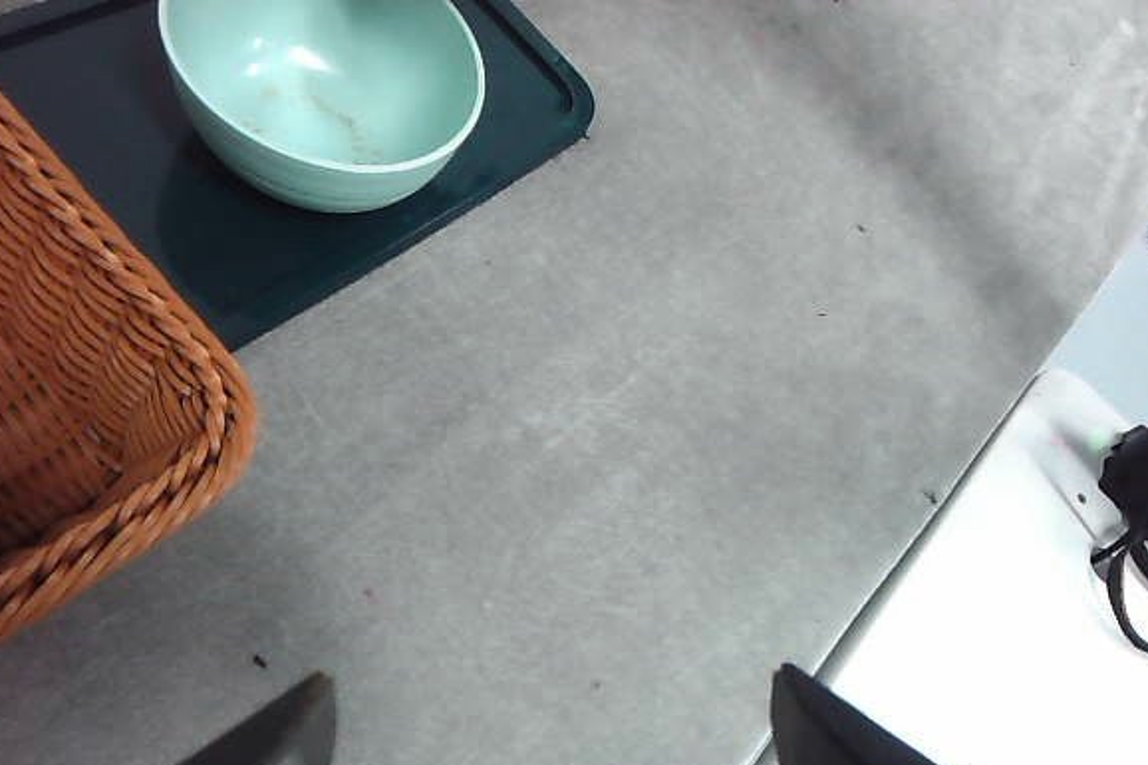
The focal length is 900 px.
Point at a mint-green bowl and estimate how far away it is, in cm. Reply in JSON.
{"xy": [336, 104], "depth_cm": 39.9}
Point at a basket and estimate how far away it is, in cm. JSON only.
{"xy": [94, 412], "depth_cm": 29.9}
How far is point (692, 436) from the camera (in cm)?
40.6
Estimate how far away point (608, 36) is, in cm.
49.1
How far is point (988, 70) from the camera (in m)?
0.619
